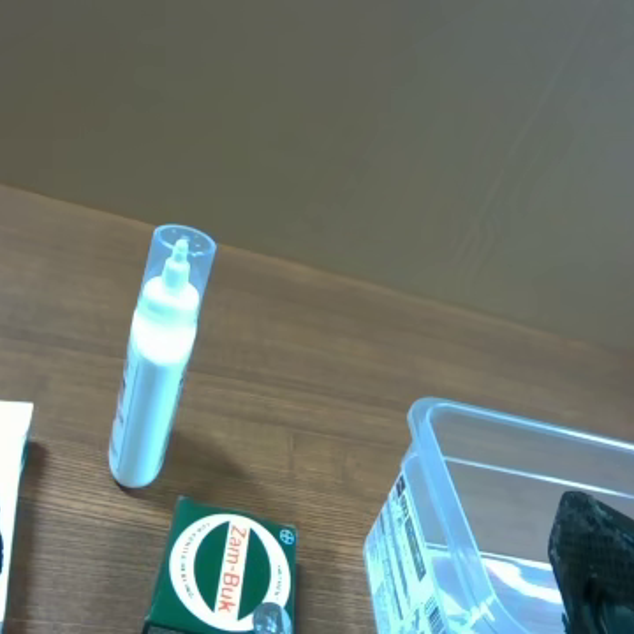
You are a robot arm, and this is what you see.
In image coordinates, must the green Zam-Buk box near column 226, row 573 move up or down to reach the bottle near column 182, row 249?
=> Up
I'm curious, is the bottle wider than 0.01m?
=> Yes
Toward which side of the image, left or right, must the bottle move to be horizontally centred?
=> Right
